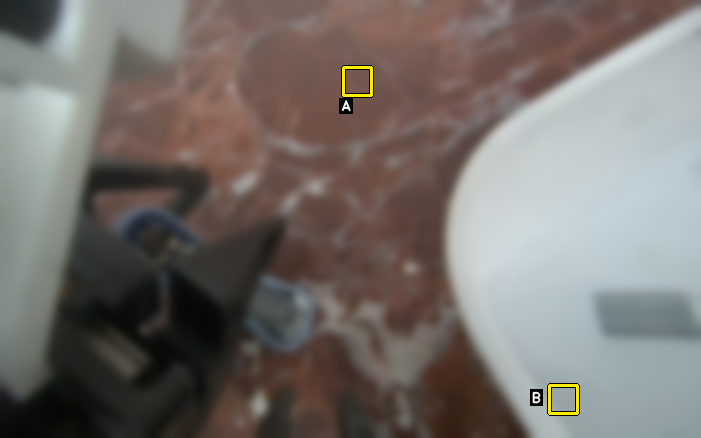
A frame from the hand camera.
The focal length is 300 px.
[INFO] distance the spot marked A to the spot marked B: 19.2 cm
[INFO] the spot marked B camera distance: 11.3 cm
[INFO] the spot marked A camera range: 21.2 cm
